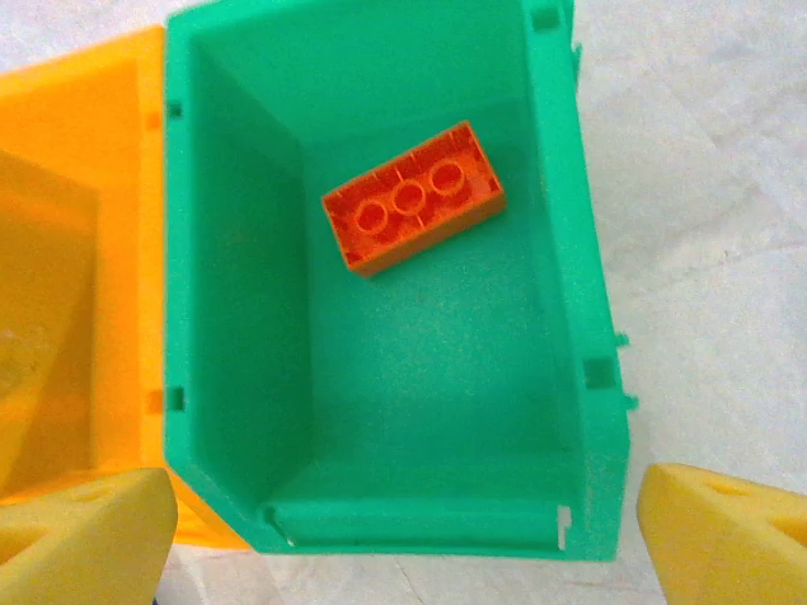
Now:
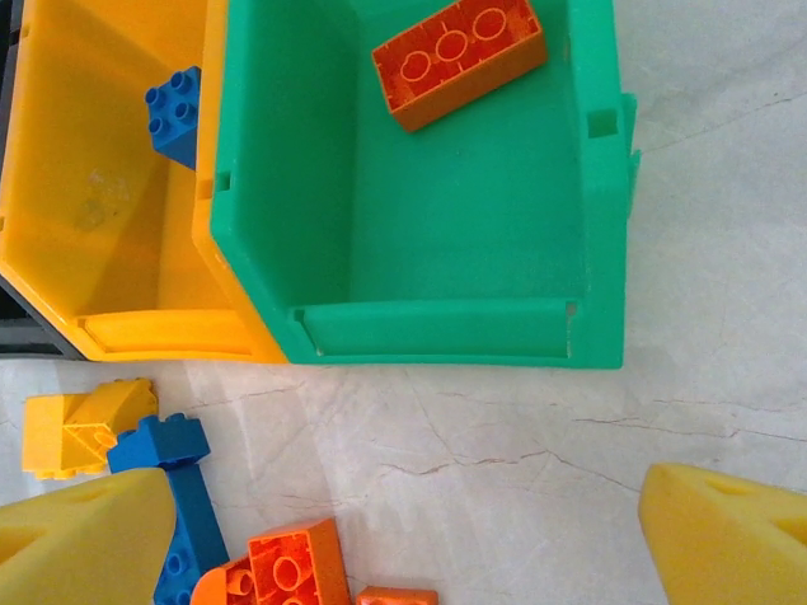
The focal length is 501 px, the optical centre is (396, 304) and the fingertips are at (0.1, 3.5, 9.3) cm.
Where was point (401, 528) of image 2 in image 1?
out of view
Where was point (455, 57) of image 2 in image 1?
[414, 211]
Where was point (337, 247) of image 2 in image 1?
[298, 406]
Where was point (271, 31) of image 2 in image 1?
[216, 206]
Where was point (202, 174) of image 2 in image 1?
[148, 383]
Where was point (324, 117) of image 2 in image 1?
[276, 273]
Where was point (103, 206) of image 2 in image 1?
[18, 364]
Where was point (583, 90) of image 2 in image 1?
[576, 327]
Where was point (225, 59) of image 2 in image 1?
[168, 248]
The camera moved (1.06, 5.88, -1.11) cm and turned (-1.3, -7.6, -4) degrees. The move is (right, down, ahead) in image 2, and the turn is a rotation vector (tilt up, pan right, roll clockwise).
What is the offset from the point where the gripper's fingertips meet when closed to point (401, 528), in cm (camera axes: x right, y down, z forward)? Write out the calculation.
In image 1: out of view, so can't triangulate
Depth ≈ 20.4 cm
Right of the camera = (x − centre x) × depth / focal length = (401 − 396) × 20.4 / 501 = 0.2 cm
Down from the camera = (y − centre y) × depth / focal length = (528 − 304) × 20.4 / 501 = 9.1 cm
Offset = (right, down, depth) − fingertips = (0.2, 9.1, 20.4) − (0.1, 3.5, 9.3) = (0.1, 5.6, 11.1) cm
If I closed now, would that point be between the fingertips? no
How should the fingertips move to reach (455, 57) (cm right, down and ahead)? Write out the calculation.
In image 1: (414, 211)
Lens distortion: small
With the camera's turn undone = (414, 211) rotated by (1.3, 7.6, 4) degrees = (488, 202)
Shift in y = 202 − 57 = 145 px
Pixels from centre = 202 − 304 = -102 px
Depth = (focal length × move down − pixels from centre × move ahead) / shift = (501 × 5.88 − (-102) × (-1.11)) / 145 = (2945.88 − 113.22) / 145 = 2832.66 / 145 = 19.5 cm
Right of the camera = (x − centre x) × depth / focal length = (455 − 396) × 19.5 / 501 = 2.3 cm
Down from the camera = (y − centre y) × depth / focal length = (57 − 304) × 19.5 / 501 = -9.6 cm
Offset = (right, down, depth) − fingertips = (2.3, -9.6, 19.5) − (0.1, 3.5, 9.3) = (2.2, -13.1, 10.2) cm
If I closed now, would that point be between the fingertips? no
